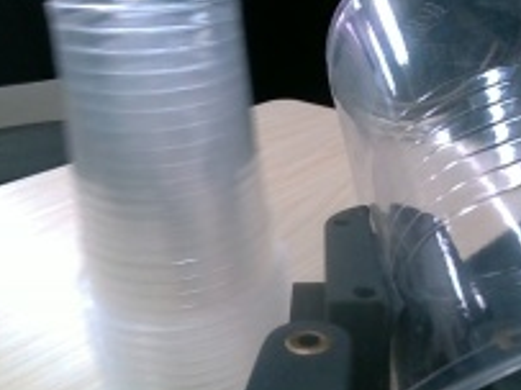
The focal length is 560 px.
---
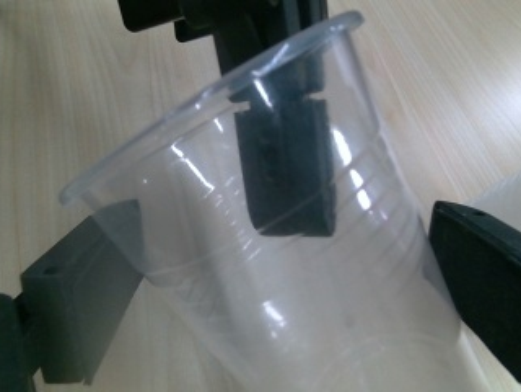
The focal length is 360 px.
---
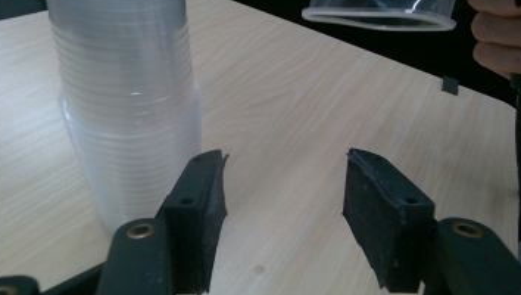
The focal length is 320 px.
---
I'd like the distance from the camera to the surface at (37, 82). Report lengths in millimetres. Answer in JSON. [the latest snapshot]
{"answer_mm": 318}
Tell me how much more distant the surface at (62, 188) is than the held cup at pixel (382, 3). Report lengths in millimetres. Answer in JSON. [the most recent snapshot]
{"answer_mm": 96}
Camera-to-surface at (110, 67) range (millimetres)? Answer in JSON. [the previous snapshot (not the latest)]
{"answer_mm": 205}
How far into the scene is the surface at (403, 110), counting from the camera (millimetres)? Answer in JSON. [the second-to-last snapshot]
{"answer_mm": 264}
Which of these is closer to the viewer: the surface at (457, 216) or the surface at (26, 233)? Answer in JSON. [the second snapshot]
{"answer": "surface at (457, 216)"}
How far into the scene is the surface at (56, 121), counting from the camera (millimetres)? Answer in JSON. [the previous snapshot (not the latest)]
{"answer_mm": 179}
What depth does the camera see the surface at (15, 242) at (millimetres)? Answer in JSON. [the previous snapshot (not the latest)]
{"answer_mm": 147}
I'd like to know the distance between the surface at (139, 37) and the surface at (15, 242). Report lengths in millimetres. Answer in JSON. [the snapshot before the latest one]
{"answer_mm": 146}
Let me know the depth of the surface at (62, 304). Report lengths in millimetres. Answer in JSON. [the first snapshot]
{"answer_mm": 344}
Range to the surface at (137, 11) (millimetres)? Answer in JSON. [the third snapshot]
{"answer_mm": 123}
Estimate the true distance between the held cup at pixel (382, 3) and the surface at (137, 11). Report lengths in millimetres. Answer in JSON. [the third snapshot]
{"answer_mm": 98}
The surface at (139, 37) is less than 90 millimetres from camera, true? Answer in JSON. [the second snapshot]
{"answer": false}
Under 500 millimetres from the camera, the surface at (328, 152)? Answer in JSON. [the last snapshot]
{"answer": true}
